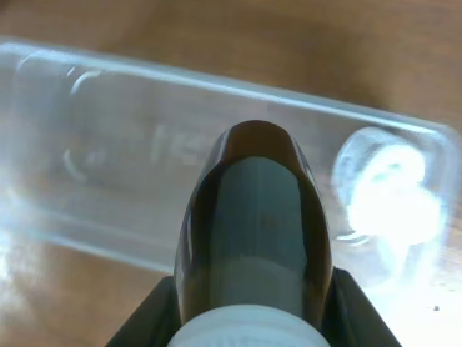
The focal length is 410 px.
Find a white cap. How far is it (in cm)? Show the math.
Location: (246, 338)
Endpoints: (171, 339), (325, 339)
Size in the image = 325 - 171 = 154 px
Actual size: about 2.5 cm
Depth = focal length * actual size / size in the image = 410 * 2.5 / 154 = 6.7 cm
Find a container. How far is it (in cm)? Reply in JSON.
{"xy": [96, 125], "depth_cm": 37.2}
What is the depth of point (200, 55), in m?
0.348
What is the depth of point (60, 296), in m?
0.408
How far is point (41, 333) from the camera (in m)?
0.418
